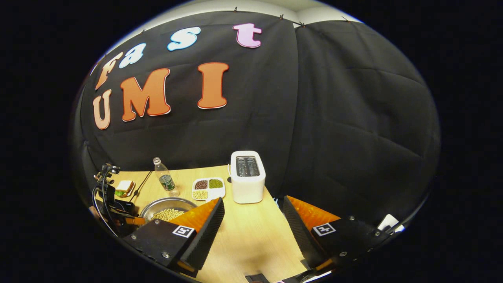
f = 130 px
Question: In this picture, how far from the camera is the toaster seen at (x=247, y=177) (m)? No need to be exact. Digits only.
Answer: 0.41

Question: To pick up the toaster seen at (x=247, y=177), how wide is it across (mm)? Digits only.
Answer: 118

